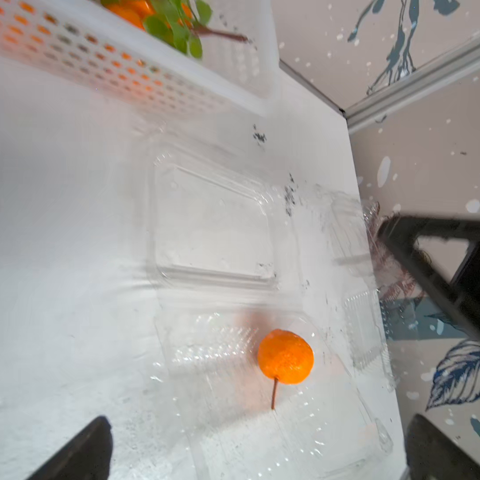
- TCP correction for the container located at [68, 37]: 112 millimetres to the left, 118 millimetres up
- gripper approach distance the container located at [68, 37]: 152 millimetres
